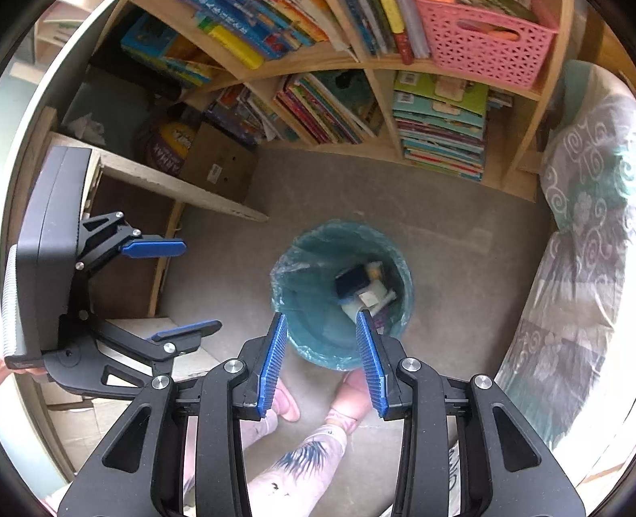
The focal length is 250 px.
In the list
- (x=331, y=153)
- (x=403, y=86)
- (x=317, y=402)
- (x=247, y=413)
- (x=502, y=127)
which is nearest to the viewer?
(x=247, y=413)

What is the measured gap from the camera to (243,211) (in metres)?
0.721

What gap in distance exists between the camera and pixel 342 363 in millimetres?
379

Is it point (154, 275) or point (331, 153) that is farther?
point (154, 275)

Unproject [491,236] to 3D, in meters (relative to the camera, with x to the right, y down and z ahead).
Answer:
(0.452, -0.057, 0.531)

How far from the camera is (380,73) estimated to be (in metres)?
0.355

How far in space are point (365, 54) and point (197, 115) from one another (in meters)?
0.596

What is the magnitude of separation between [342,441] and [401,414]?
562mm

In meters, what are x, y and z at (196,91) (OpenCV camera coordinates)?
(-0.347, -0.475, 0.524)

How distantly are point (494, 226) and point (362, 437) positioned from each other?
27.65 inches

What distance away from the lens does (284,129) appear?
0.729 metres

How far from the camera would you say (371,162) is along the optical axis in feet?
2.294

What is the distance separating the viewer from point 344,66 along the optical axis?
0.337 metres

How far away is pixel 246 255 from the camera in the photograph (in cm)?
84.7

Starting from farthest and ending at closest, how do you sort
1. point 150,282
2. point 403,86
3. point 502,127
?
point 150,282 > point 502,127 > point 403,86

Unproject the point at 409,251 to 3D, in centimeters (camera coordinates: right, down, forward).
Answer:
(24.2, -1.8, 62.5)

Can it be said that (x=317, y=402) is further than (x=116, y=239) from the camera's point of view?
Yes

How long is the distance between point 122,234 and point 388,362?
0.676 feet

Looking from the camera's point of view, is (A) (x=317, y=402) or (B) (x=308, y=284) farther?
(A) (x=317, y=402)

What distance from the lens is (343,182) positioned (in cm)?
73.0

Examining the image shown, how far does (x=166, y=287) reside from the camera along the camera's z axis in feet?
3.403

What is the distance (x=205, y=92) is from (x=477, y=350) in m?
0.999

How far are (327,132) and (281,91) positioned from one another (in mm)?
212
